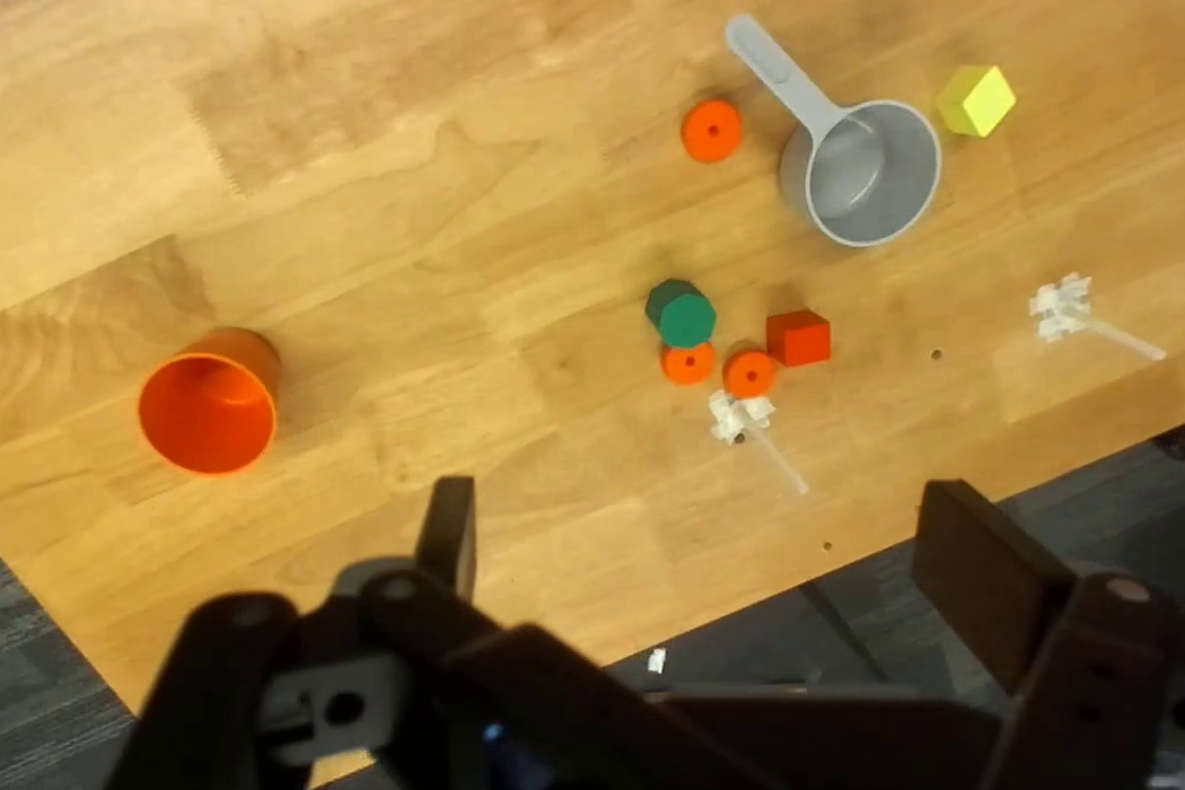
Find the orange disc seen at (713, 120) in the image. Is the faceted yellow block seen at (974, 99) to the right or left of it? Right
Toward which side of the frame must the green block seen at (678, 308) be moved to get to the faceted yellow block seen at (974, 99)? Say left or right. Right
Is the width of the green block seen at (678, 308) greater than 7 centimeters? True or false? False
